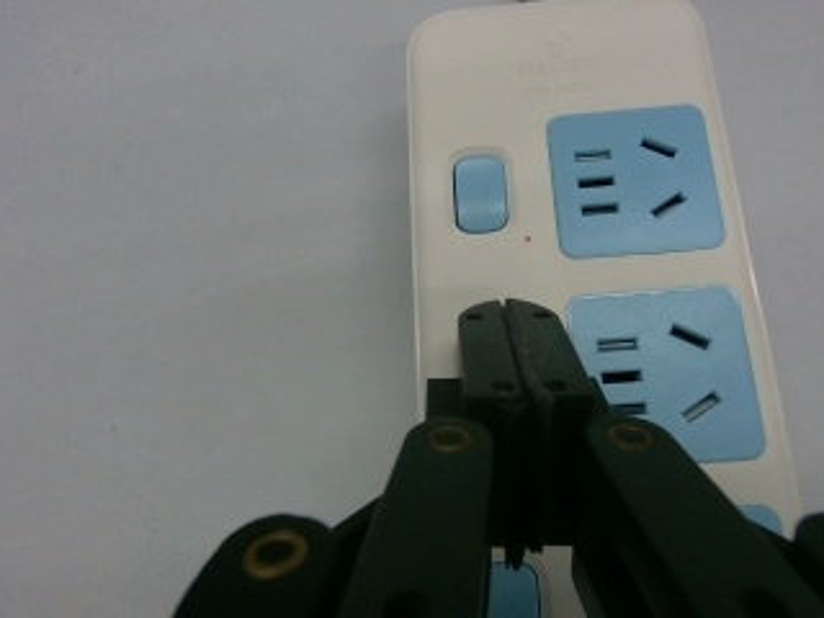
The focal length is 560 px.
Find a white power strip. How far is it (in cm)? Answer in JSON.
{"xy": [578, 212], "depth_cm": 11.8}
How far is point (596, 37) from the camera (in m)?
0.129
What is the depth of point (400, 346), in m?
0.144
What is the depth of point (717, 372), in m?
0.107
